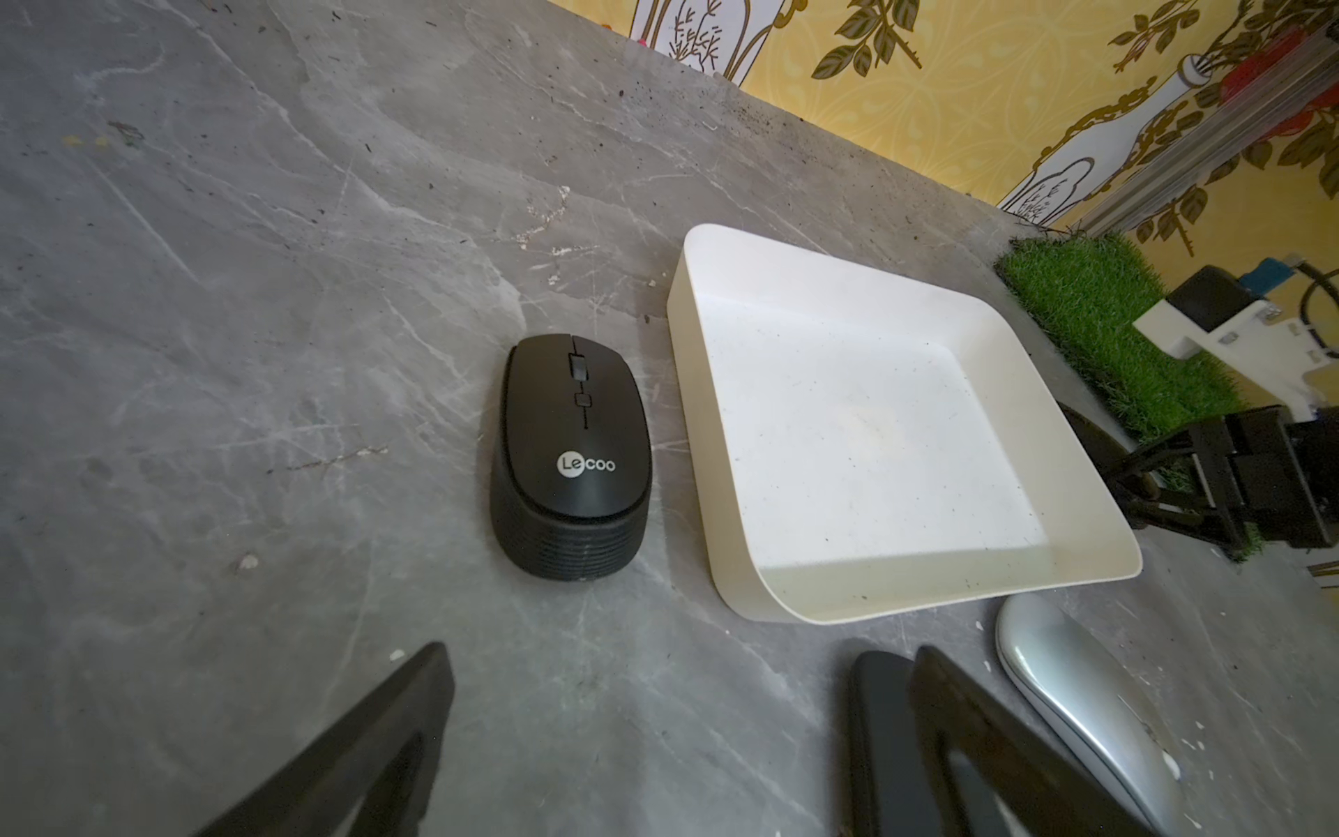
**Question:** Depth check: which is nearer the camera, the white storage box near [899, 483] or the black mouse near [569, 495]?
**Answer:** black mouse

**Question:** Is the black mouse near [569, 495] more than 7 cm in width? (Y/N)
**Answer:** N

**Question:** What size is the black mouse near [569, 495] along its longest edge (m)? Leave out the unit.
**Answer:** 0.096

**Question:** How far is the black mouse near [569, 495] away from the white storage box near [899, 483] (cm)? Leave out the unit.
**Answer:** 20.5

